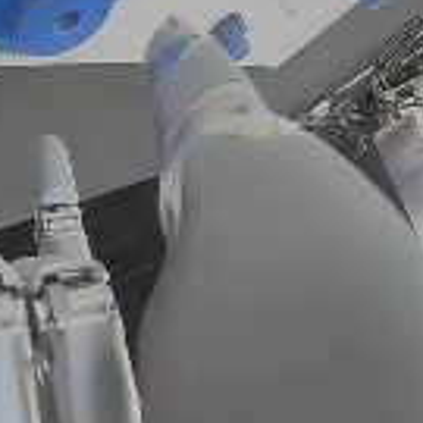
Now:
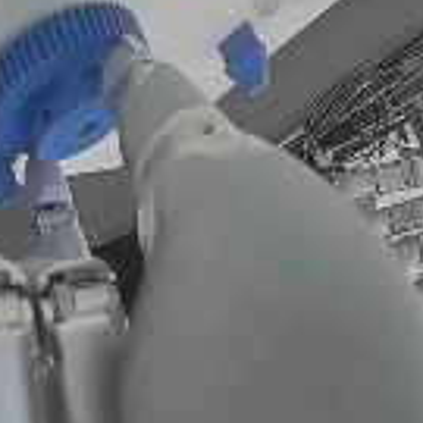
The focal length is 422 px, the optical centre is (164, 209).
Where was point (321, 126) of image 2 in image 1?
[387, 66]
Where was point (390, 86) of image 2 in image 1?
out of view
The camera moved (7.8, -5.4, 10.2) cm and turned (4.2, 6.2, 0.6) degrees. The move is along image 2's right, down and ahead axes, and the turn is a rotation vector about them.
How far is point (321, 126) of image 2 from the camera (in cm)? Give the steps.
Same point in image 1: (387, 66)
Lens distortion: too large to triangulate
Depth ≈ 62.5 cm
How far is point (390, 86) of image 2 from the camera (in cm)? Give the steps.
Same point in image 1: out of view, so can't triangulate
Depth ≈ 56.2 cm
